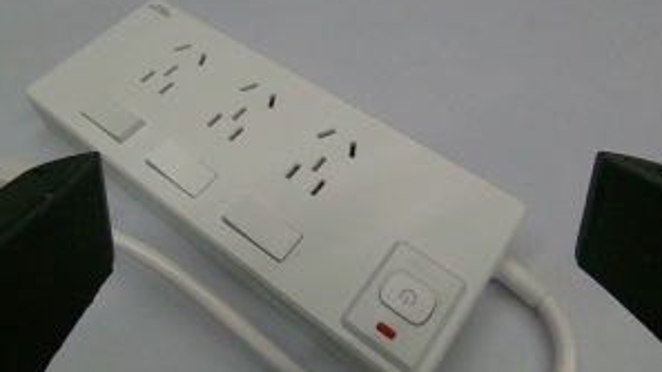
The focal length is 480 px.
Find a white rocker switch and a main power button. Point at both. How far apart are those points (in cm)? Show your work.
White rocker switch: at (261, 228), depth ~ 18.1 cm
Main power button: at (404, 299), depth ~ 16.3 cm
Gap across the image ~ 5.4 cm
Depth gap = 18.1 - 16.3 = 1.8 cm
Straight-line distance = sqrt(gap across the image**2 + depth gap**2) = sqrt(5.4**2 + 1.8**2) = 5.7 cm
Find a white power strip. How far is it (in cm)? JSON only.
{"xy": [286, 186], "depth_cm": 19.2}
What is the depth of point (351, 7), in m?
0.29
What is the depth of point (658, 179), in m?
0.08
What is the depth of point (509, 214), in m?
0.18
